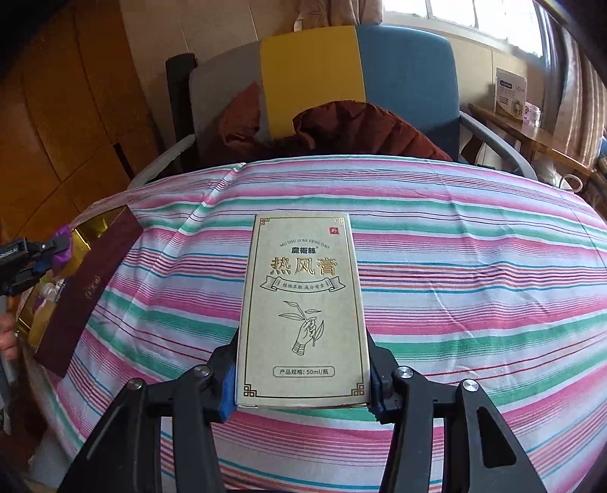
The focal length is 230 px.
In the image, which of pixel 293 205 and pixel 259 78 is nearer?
pixel 293 205

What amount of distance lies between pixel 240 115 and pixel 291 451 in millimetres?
877

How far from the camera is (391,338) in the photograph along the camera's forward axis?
15.2 centimetres

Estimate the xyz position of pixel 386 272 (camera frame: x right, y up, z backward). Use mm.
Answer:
(73, -6, -192)

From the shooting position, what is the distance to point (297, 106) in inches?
28.44

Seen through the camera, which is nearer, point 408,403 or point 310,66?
point 408,403

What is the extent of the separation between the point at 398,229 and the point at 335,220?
0.12m

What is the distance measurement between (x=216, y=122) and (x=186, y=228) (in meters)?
0.81

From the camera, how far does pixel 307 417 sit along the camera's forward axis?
12.3 cm

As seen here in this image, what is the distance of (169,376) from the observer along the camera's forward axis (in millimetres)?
148

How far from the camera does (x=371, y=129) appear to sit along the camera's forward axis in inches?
16.99

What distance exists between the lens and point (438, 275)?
7.08 inches

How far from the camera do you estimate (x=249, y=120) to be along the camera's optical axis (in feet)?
2.30

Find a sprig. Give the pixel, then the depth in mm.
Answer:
[301, 312], 100 mm

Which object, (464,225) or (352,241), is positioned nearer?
(352,241)

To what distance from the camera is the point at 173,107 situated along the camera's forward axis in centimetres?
83.7

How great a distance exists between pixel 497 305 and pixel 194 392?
220 mm

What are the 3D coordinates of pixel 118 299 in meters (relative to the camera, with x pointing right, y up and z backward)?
(-0.220, -0.042, -0.215)

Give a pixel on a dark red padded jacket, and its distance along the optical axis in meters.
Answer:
(360, 129), 0.441 meters
